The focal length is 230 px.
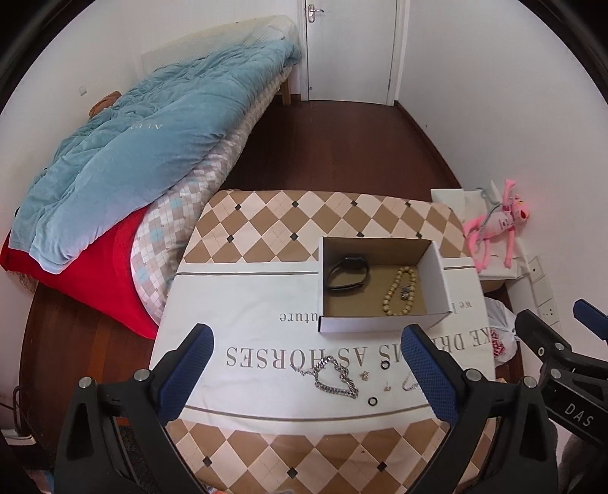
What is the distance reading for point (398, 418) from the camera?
24.7 centimetres

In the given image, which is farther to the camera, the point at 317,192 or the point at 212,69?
the point at 212,69

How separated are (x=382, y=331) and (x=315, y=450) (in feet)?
0.65

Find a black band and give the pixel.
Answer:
[348,274]

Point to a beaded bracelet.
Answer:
(399,293)

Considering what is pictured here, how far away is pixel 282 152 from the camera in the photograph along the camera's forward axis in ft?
4.48

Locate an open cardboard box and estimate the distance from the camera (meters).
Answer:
(441, 277), 0.290 meters

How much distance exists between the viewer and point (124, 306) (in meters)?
0.43

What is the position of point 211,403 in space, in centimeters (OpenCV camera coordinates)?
(-13.2, 20.5, 26.5)

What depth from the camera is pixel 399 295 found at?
34.9 centimetres

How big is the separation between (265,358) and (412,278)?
263 millimetres

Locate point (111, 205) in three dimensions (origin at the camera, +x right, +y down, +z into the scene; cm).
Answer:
(-39.4, -10.7, 34.4)

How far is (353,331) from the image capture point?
0.32 metres

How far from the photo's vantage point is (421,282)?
35.5 cm

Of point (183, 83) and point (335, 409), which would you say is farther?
point (183, 83)

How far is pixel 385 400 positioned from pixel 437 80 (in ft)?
5.77

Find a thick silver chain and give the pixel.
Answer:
[334,380]

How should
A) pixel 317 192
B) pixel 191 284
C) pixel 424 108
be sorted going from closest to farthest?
pixel 191 284, pixel 317 192, pixel 424 108

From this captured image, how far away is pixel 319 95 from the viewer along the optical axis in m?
1.89

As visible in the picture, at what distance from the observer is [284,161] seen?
130.8cm

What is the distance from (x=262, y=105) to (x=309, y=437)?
1.21 meters
